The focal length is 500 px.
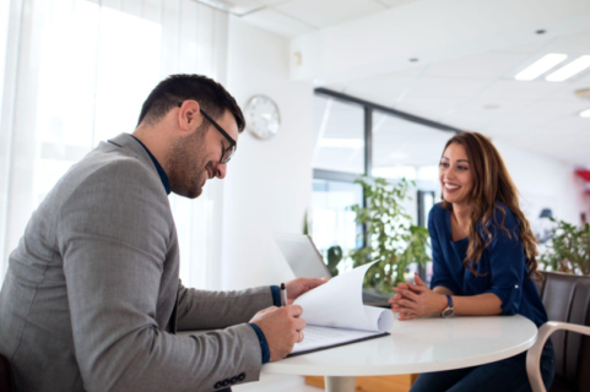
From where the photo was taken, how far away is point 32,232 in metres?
1.04

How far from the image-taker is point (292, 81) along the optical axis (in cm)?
438

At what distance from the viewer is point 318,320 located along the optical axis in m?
1.43

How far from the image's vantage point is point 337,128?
18.5 ft

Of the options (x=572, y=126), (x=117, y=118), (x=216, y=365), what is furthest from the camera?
(x=572, y=126)

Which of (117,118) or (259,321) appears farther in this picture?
(117,118)

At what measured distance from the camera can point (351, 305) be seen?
51.5 inches

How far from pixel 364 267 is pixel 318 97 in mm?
4075

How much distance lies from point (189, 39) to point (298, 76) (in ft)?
3.61

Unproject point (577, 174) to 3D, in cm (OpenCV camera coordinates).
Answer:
(699, -54, 1265)

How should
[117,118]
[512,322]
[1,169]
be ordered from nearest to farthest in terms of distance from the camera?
1. [512,322]
2. [1,169]
3. [117,118]

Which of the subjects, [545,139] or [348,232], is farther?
[545,139]

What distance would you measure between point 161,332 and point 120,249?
0.56 feet

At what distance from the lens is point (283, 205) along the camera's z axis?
425cm

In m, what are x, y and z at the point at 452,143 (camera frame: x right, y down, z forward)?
(0.65, -0.22, 2.11)

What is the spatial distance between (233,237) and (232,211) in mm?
197

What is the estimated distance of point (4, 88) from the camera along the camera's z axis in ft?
8.53

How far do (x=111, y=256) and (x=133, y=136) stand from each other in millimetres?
453

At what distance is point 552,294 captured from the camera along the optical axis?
2163 mm

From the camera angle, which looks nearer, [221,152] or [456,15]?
[221,152]

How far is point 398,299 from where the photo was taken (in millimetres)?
1653

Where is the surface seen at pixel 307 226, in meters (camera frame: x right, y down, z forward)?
(0.11, 0.26, 4.43)

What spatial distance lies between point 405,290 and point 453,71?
12.1 ft
